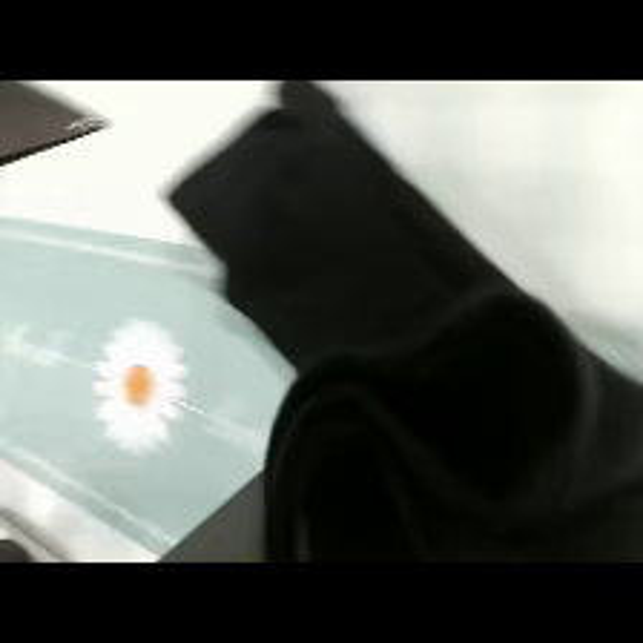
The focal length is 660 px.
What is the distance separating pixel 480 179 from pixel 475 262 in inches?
2.18

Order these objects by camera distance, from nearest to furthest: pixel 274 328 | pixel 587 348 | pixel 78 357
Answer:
pixel 587 348 → pixel 274 328 → pixel 78 357

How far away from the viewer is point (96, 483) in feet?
2.077

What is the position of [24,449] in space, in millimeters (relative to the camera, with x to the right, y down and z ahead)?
(-275, 99, 710)

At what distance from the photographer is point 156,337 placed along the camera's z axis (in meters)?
0.599

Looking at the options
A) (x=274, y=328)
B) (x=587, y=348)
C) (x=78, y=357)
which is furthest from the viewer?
(x=78, y=357)

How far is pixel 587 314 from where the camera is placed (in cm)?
38.0

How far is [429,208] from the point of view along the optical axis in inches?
17.43

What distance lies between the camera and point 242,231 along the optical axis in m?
0.529

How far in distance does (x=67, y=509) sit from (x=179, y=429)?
175 mm

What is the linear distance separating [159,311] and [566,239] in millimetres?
350

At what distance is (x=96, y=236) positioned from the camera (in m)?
0.662

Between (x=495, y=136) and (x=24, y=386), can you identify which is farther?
(x=24, y=386)

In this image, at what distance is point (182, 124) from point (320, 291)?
0.764ft

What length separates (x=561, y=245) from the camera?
15.44 inches

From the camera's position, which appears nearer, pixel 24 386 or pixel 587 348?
pixel 587 348

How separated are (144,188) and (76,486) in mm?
299

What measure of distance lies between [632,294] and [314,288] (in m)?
0.208

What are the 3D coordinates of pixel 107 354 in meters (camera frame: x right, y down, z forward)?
(-0.167, -0.003, 0.639)

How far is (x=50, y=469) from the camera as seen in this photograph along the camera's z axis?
0.679 metres

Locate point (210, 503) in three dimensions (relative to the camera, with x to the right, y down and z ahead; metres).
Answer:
(-0.056, 0.121, 0.541)

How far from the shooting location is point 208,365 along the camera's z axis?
557mm
